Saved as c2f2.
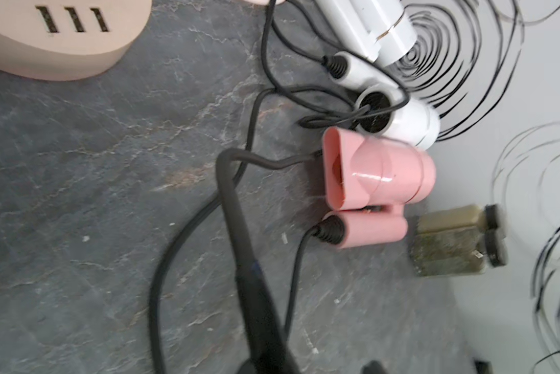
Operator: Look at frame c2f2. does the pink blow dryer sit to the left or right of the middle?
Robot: Right
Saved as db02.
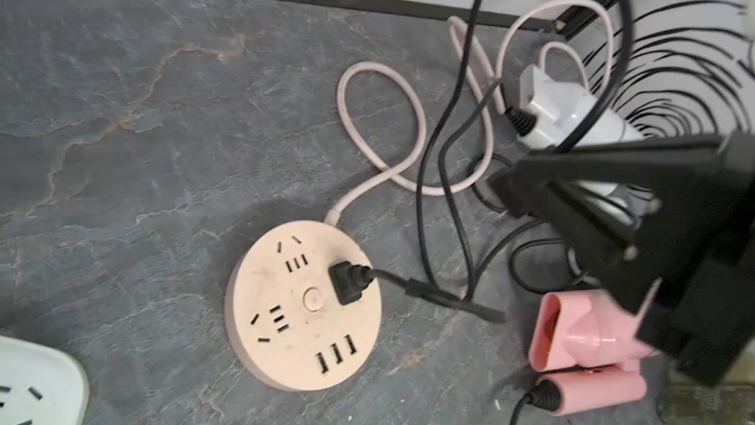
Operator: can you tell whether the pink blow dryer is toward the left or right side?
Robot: Right
